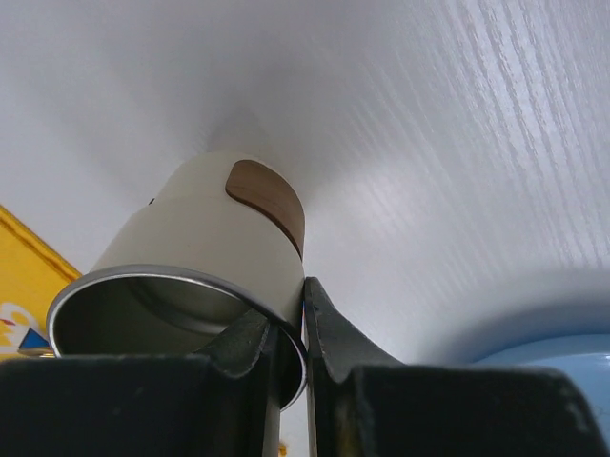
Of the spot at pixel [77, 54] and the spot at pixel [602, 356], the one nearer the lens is the spot at pixel [77, 54].
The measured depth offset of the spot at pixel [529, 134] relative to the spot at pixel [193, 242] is 1.6 inches.
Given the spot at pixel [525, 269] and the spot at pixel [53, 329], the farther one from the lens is the spot at pixel [525, 269].
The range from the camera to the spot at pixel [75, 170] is 7.9 inches.
